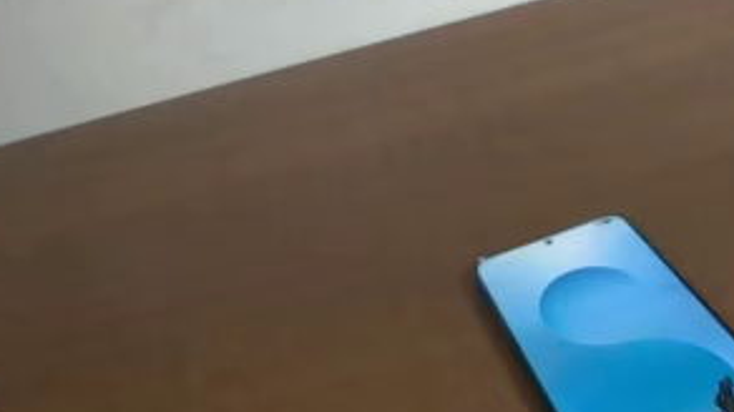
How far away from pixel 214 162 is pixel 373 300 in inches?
7.55

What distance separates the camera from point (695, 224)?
0.377 meters

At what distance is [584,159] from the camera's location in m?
0.441

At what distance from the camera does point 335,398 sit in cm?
34.4

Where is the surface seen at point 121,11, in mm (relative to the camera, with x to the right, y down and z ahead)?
(-181, -144, 591)

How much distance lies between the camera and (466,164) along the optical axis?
0.463m

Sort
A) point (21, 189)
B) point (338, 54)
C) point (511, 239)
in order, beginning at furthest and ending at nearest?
point (338, 54) → point (21, 189) → point (511, 239)

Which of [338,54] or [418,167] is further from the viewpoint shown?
[338,54]

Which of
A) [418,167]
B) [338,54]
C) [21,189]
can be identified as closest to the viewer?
[418,167]

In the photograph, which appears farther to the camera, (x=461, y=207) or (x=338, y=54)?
(x=338, y=54)

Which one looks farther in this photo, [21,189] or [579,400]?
[21,189]

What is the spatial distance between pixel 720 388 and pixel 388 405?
12.4 centimetres

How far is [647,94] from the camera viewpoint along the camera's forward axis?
47.9cm

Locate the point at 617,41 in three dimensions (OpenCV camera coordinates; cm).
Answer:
(16.8, -11.1, 54.1)

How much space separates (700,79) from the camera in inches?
18.96

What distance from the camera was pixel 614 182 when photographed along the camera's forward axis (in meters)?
0.418

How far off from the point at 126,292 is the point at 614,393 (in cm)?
25.7

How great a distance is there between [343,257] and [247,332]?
6.3 centimetres

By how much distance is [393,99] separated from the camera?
0.550 metres

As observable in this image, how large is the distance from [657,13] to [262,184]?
301mm

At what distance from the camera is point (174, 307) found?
41.8 cm

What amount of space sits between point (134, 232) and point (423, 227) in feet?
0.582

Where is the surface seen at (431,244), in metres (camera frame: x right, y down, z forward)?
(0.032, 0.019, 0.412)
